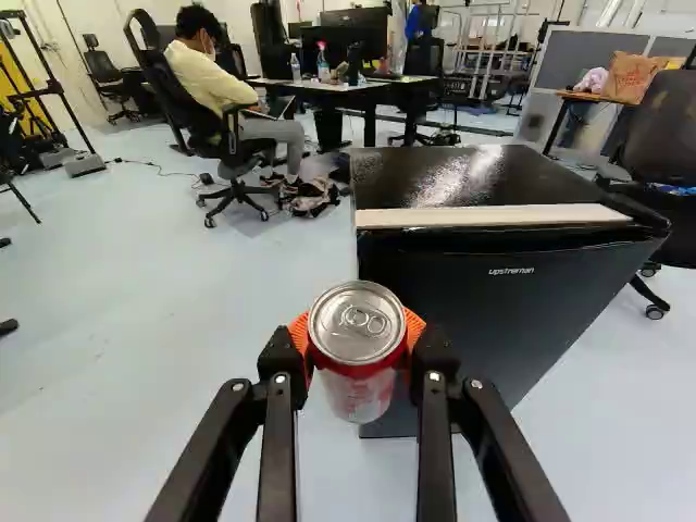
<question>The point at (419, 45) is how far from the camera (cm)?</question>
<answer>246.8 cm.</answer>
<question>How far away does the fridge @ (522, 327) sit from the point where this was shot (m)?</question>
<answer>0.499 m.</answer>
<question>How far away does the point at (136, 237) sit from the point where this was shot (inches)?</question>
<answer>72.0 in.</answer>
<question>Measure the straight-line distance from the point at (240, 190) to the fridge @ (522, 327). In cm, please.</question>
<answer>207.9 cm.</answer>
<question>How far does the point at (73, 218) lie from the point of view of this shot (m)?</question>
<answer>2.074 m.</answer>
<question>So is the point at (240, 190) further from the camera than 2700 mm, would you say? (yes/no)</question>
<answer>No.</answer>
